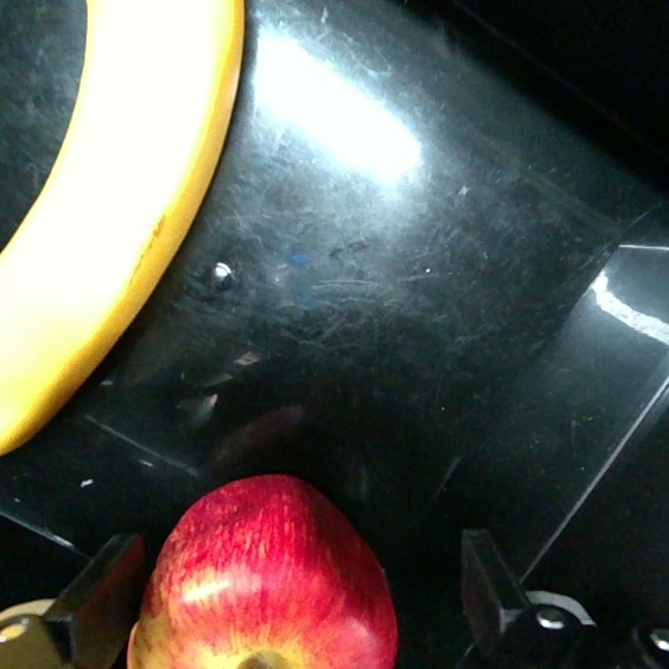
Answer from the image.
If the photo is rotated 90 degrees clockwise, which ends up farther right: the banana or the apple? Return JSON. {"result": "the banana"}
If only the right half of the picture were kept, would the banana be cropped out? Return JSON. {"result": "yes"}
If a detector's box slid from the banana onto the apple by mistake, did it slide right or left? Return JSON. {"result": "right"}
